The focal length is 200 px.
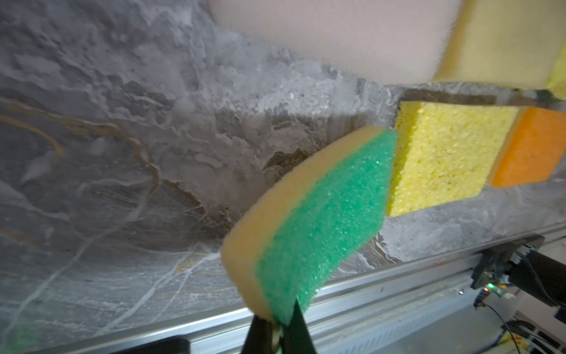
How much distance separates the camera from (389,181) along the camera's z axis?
0.139 metres

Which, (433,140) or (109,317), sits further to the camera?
(433,140)

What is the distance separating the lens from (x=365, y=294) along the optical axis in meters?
0.205

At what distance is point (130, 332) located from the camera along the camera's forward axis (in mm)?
119

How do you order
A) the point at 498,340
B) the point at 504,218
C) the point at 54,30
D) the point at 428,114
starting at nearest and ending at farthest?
the point at 54,30 < the point at 428,114 < the point at 504,218 < the point at 498,340

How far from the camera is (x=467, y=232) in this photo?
24.4 centimetres

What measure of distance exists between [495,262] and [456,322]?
137 millimetres

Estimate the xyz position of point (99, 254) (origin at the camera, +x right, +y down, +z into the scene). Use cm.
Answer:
(-8.8, 3.4, 9.7)

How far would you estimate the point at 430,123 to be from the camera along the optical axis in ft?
0.422

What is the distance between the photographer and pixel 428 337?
0.325m

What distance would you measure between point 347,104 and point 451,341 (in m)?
0.525

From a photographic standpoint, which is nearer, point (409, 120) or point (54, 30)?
point (54, 30)

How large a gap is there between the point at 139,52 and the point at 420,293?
0.348 m

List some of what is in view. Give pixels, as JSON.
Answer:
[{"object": "green sponge", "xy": [321, 221]}]

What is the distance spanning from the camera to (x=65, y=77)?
0.071 metres

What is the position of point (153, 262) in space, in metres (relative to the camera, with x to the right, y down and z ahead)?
(-0.068, 0.041, 0.108)

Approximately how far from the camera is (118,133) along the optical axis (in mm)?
83

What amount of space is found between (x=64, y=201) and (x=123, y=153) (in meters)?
0.031
